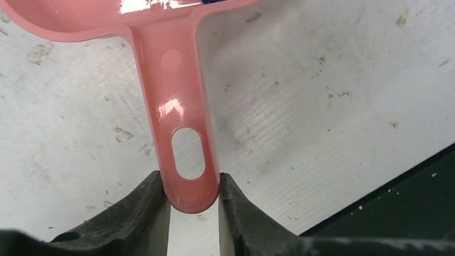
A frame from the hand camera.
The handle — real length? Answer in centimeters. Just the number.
8
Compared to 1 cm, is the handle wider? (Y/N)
Y.
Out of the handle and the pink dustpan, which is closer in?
handle
